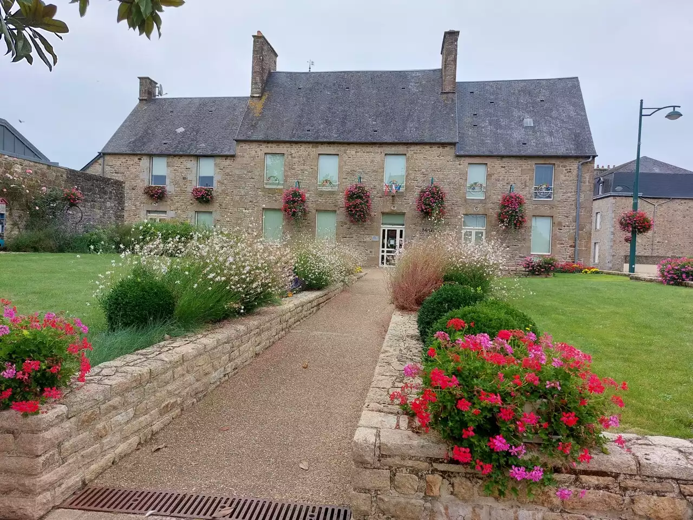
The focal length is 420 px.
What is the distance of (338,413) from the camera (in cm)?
369

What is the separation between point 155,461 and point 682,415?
392cm

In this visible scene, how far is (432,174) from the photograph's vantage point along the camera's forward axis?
57.4 feet

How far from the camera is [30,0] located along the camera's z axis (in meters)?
1.62

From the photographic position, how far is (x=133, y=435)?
9.92 ft

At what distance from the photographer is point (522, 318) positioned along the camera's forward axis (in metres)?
3.83

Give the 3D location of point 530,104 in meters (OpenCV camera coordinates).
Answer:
(8.13, -6.86, 18.59)

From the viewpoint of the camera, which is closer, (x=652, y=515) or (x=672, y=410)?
(x=652, y=515)

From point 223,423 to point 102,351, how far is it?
1155mm

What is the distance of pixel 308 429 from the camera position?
11.2 ft

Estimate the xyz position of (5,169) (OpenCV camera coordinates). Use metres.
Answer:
(-9.93, -2.64, 12.29)

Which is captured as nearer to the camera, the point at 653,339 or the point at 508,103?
the point at 653,339

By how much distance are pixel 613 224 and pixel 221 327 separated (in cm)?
2941

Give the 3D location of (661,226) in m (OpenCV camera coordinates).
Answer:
(21.46, -2.30, 28.70)

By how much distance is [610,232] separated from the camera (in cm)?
2756

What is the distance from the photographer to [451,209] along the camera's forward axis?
688 inches

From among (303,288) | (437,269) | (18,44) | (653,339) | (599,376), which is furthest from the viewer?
(303,288)

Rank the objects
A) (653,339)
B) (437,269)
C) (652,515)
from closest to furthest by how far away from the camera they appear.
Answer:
(652,515), (653,339), (437,269)

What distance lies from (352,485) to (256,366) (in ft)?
9.32

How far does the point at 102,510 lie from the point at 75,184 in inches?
626

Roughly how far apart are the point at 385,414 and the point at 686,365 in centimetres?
375

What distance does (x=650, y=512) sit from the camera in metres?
2.05

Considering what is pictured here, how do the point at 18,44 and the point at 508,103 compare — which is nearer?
the point at 18,44
